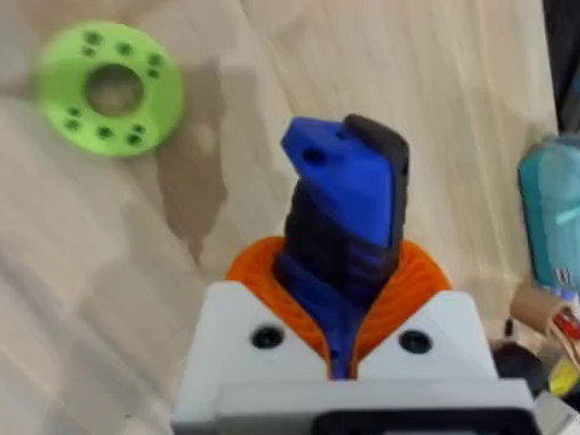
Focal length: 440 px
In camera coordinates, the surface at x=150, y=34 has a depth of 32cm.
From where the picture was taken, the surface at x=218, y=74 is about 34cm away.
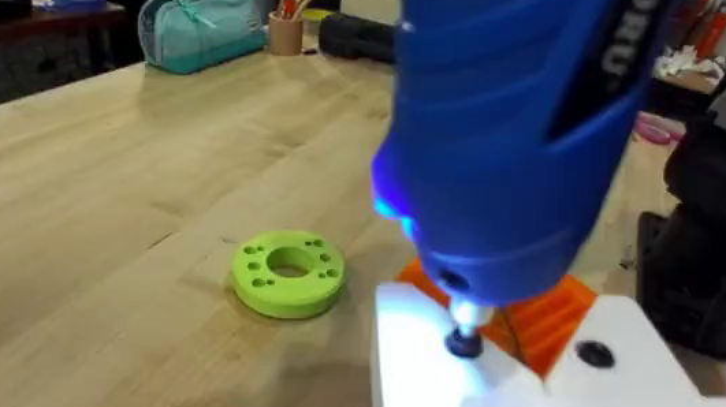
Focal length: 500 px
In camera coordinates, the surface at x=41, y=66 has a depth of 234cm.
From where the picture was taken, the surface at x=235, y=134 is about 59cm away.
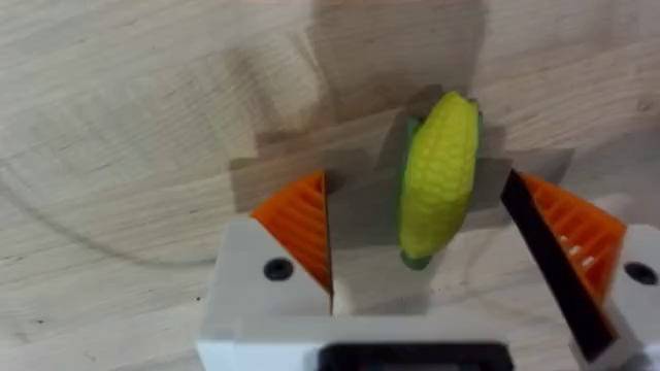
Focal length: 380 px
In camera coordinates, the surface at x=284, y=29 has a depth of 14cm.
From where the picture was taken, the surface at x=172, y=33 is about 13cm away.
